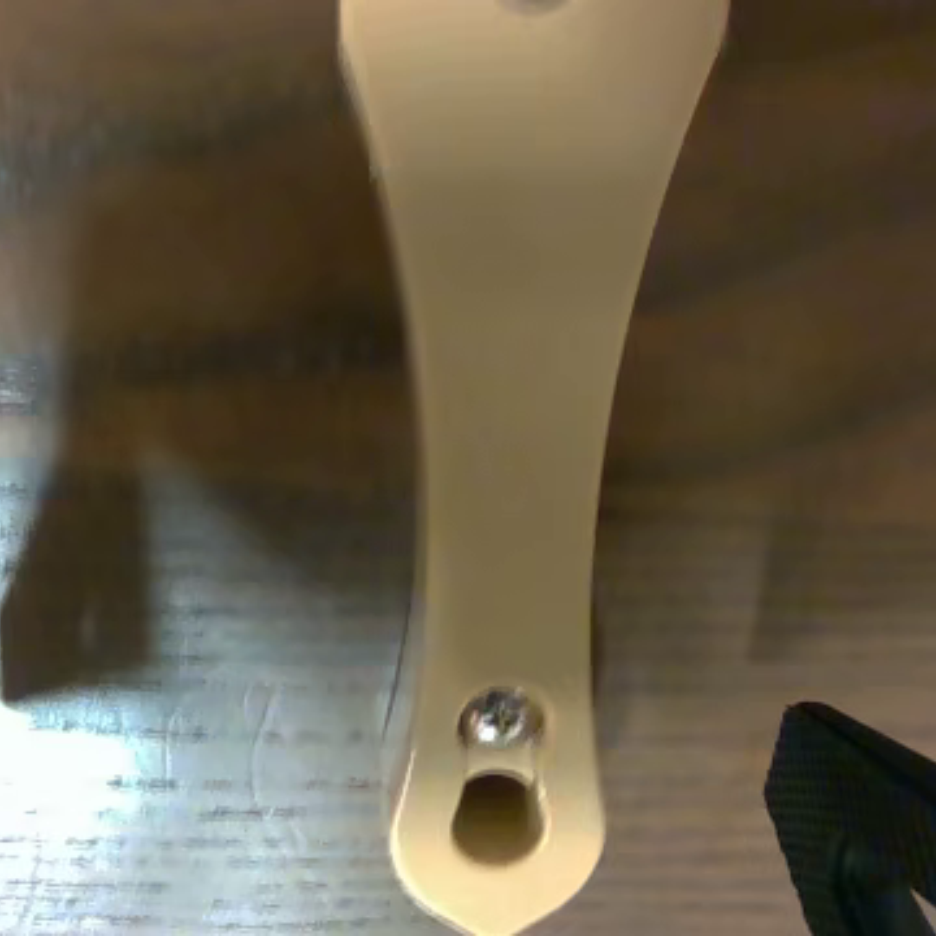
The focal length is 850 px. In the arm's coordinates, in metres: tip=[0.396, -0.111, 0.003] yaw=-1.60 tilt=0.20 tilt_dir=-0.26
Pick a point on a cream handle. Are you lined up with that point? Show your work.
Cream handle: at (521, 94)
Going straight down, the gripper lands at: (355, 711)
Offset right in the picture ≈ 0.013 m
Offset up in the picture ≈ 0.070 m
Picture right, in the arm's axes = (cos(yaw), sin(yaw)) = (cos(-1.60), sin(-1.60)) = (-0.029, -1.000)
Picture up, in the arm's axes = (-sin(yaw), cos(yaw)) = (1.000, -0.029)
Move = offset right × picture right + offset up × picture up = 0.013 × (-0.029, -1.000) + 0.070 × (1.000, -0.029) = (0.070, -0.015) m
Goal = tip + move = (0.396, -0.111) + (0.070, -0.015) = (0.466, -0.126) m
Distance to move = √(0.070² + (-0.015)²) = 0.072 m
Lined up (within 0.02 m)? 0.072 ≥ 0.02, so no
